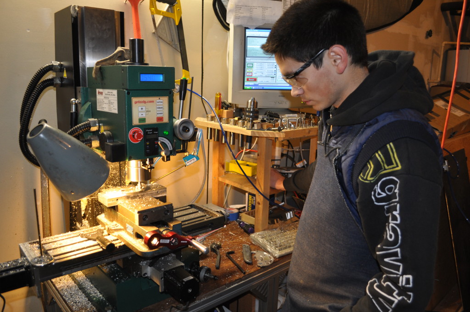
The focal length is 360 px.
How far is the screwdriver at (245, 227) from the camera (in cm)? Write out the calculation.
Edges: (235, 221), (254, 228)
True span parallel to the image plane ≈ 9.8 cm
Span in pixels = √((254 − 235)² + (228 − 221)²) = 20 px
Depth = focal length × true span ÷ span in pixels = 360 × 9.8 ÷ 20 = 176.4 cm
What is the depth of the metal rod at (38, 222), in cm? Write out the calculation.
Edges: (34, 188), (41, 256)
True span parallel to the image plane ≈ 19.8 cm
Span in pixels = √((41 − 34)² + (256 − 188)²) = 68 px
Depth = focal length × true span ÷ span in pixels = 360 × 19.8 ÷ 68 = 104.8 cm
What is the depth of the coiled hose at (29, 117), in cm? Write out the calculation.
Edges: (49, 78), (33, 165)
True span parallel to the image plane ≈ 31.6 cm
Span in pixels = √((49 − 33)² + (165 − 78)²) = 88 px
Depth = focal length × true span ÷ span in pixels = 360 × 31.6 ÷ 88 = 129.3 cm
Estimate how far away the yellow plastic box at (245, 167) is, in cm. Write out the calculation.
Edges: (225, 164), (256, 170)
True span parallel to the image plane ≈ 16.8 cm
Span in pixels = √((256 − 225)² + (170 − 164)²) = 32 px
Depth = focal length × true span ÷ span in pixels = 360 × 16.8 ÷ 32 = 189.0 cm
